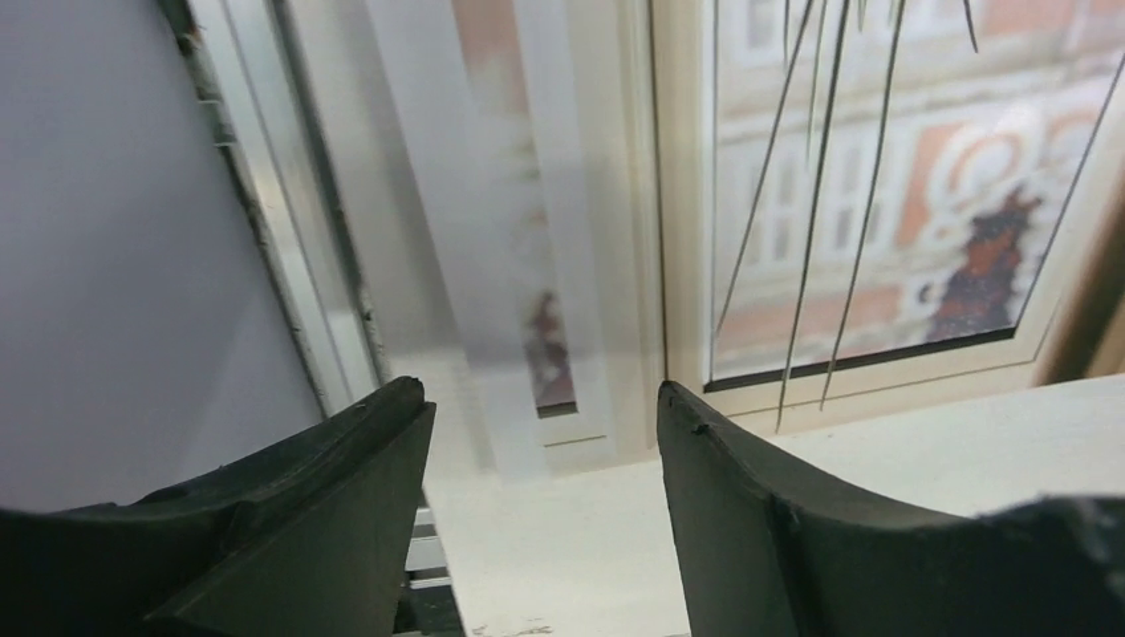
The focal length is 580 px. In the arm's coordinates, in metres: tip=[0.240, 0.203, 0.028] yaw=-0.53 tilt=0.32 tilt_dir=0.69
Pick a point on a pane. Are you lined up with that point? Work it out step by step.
Pane: at (994, 112)
Going straight down, the gripper lands at: (535, 352)
Gap right in the picture ≈ 0.112 m
Gap up in the picture ≈ 0.064 m
Picture right, in the arm's axes = (cos(yaw), sin(yaw)) = (cos(-0.53), sin(-0.53)) = (0.863, -0.506)
Picture up, in the arm's axes = (-sin(yaw), cos(yaw)) = (0.506, 0.863)
Move = gap right × picture right + gap up × picture up = 0.112 × (0.863, -0.506) + 0.064 × (0.506, 0.863) = (0.129, -0.001) m
New position = tip + move = (0.240, 0.203) + (0.129, -0.001) = (0.369, 0.202) m
Distance to move = √(0.129² + (-0.001)²) = 0.129 m
Lined up (within 0.02 m)? 0.129 ≥ 0.02, so no
